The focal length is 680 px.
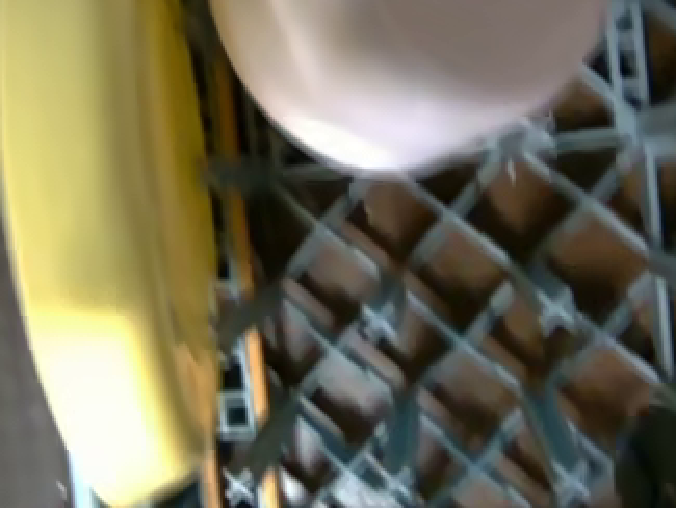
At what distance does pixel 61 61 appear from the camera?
0.130 metres

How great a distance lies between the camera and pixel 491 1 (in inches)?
6.79

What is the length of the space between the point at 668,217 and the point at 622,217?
0.017 m

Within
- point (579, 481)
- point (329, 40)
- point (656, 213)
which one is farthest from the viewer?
point (579, 481)

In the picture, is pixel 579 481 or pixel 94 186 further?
pixel 579 481

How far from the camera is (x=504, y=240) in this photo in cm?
29.7

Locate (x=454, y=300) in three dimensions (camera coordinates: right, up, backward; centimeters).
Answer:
(5.0, -2.0, -30.5)

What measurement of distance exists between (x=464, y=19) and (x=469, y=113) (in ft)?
0.078

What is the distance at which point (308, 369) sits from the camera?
0.318 metres

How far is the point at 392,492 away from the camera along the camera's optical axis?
315 mm

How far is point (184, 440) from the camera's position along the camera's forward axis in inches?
6.15

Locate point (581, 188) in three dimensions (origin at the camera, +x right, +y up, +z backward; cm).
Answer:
(9.8, 2.7, -28.2)

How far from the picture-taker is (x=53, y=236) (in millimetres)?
128

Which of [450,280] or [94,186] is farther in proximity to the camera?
[450,280]

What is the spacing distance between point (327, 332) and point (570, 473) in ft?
0.394

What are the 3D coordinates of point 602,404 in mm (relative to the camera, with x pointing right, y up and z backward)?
(111, -63, -299)

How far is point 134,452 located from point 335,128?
98mm

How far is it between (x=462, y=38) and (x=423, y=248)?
0.137m

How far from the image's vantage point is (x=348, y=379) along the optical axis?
317 millimetres

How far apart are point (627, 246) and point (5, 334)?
29.7cm

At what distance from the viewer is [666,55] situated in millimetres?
272

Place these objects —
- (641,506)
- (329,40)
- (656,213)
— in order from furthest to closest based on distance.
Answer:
(656,213) > (329,40) > (641,506)
